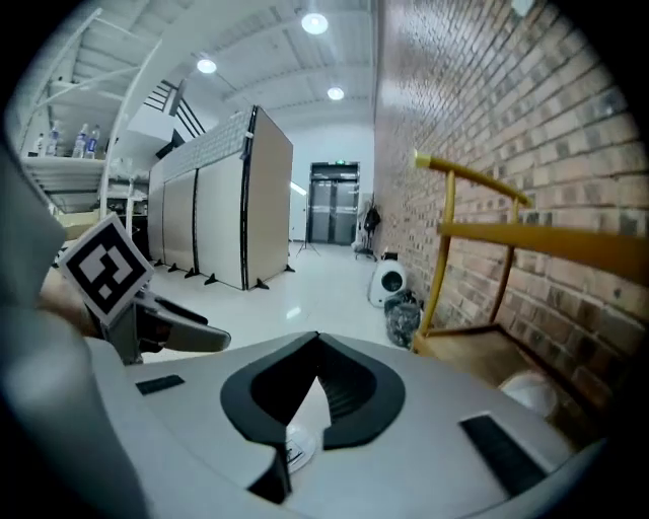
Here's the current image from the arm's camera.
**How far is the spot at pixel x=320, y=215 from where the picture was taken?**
Roughly 5.67 metres

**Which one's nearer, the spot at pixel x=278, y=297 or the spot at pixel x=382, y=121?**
The spot at pixel x=278, y=297

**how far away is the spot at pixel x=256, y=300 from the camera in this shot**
Roughly 1.23 metres

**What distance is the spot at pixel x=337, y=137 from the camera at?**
Roughly 4.77 metres

